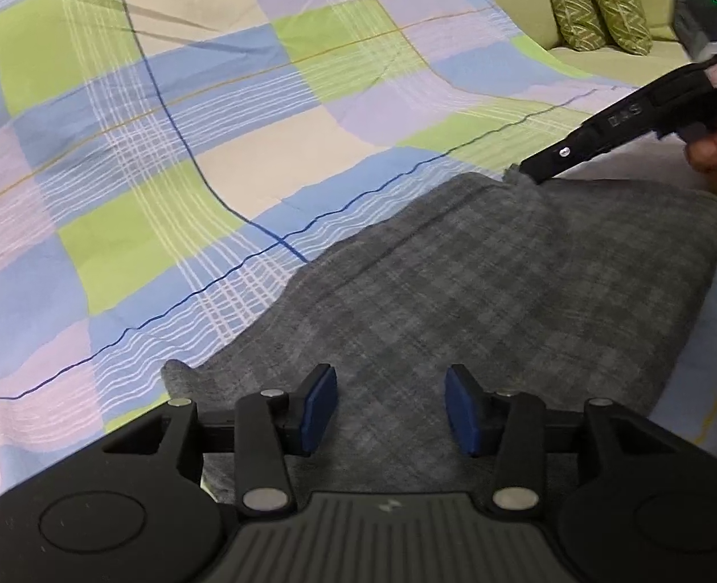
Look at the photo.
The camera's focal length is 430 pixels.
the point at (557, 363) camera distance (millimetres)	155
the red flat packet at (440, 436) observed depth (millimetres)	can't see any red flat packet
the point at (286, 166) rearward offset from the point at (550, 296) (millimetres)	268
